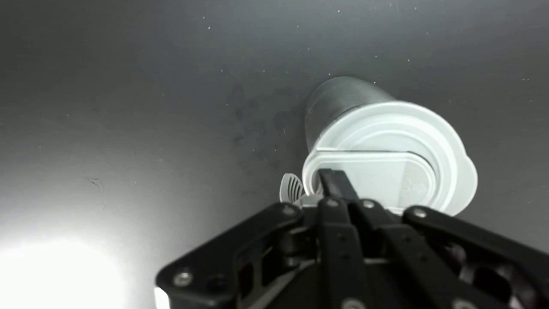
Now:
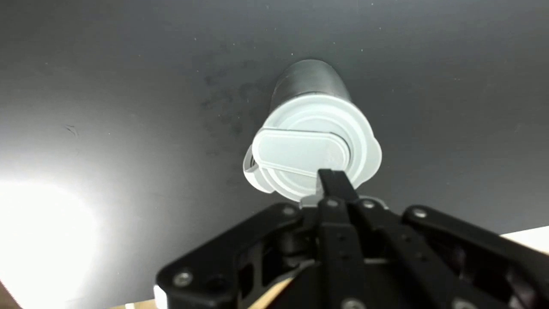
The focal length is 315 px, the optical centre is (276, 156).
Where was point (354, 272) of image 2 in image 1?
on the gripper
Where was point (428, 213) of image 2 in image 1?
on the gripper
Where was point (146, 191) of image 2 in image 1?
[179, 242]
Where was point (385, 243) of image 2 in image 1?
on the gripper
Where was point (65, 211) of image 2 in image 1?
[93, 272]
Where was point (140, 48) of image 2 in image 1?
[163, 88]
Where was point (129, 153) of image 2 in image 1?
[158, 202]
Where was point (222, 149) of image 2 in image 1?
[259, 187]
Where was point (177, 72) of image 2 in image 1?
[204, 108]
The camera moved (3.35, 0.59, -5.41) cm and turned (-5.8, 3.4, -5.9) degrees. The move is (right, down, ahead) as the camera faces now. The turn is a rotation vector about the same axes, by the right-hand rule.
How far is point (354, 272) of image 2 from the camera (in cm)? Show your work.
Same point in image 1: it moves with the camera, so can't triangulate
Depth by eye ≈ 8.1 cm
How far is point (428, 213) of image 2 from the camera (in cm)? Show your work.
Same point in image 1: it moves with the camera, so can't triangulate
Depth by eye ≈ 12.0 cm
